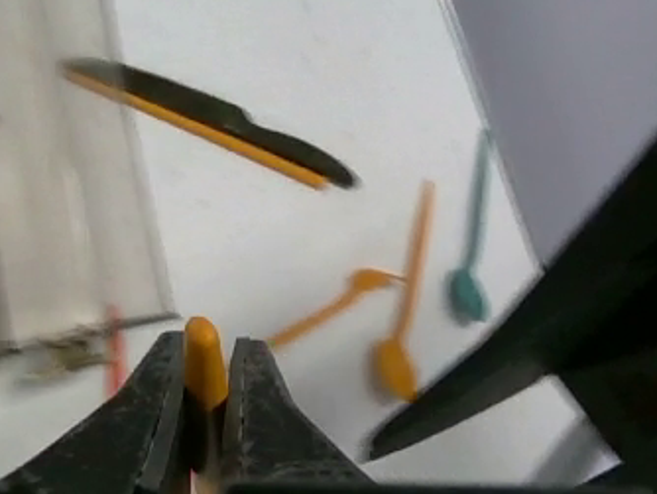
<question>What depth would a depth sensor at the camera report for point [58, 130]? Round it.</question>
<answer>15 inches</answer>
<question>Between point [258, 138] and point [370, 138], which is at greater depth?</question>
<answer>point [370, 138]</answer>
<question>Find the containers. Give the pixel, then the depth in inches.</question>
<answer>[24, 124], 14 inches</answer>
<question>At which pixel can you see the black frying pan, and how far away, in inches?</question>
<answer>no black frying pan in this image</answer>
